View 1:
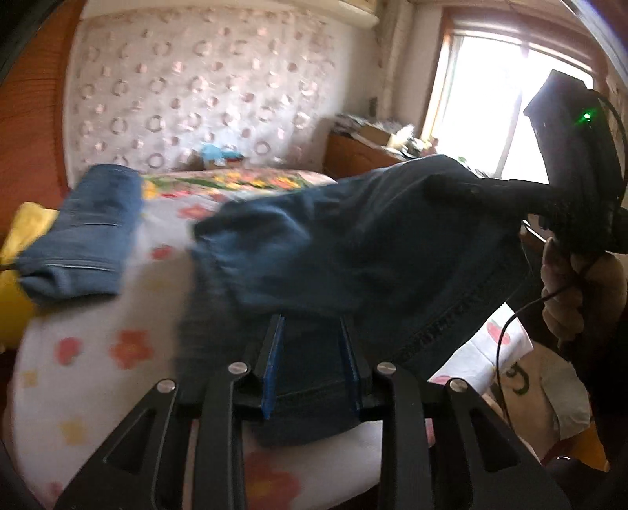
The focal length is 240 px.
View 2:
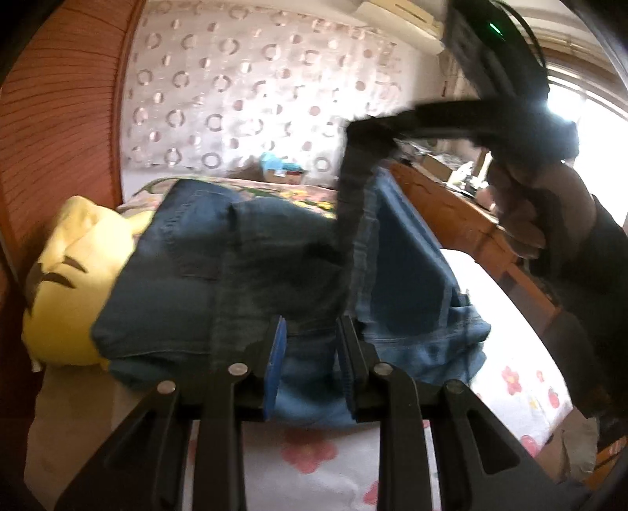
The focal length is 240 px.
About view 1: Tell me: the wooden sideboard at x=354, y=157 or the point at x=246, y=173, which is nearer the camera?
the point at x=246, y=173
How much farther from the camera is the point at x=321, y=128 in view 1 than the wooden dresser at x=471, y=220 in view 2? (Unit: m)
0.72 meters
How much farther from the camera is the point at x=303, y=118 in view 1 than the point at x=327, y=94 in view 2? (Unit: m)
0.29 meters
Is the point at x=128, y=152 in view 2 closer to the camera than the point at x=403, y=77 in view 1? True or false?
true
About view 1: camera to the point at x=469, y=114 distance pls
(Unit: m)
approx. 1.37 meters
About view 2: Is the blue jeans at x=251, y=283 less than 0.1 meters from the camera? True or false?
false
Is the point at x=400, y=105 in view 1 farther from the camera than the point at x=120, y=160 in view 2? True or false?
true
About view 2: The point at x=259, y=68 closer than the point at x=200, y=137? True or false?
true
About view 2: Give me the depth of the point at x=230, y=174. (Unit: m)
approx. 1.82 meters
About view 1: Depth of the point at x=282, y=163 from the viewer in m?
approx. 2.09 meters
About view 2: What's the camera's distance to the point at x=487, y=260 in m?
approx. 1.22 meters
